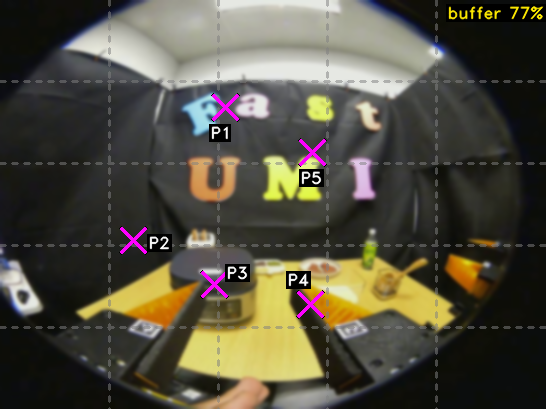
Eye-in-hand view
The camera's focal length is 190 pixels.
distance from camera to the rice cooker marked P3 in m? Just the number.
0.314
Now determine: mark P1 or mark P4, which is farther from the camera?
mark P1
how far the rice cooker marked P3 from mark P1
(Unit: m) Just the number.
1.180
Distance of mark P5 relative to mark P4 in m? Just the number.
1.107
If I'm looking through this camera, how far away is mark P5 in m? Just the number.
1.089
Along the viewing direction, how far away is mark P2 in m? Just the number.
0.803
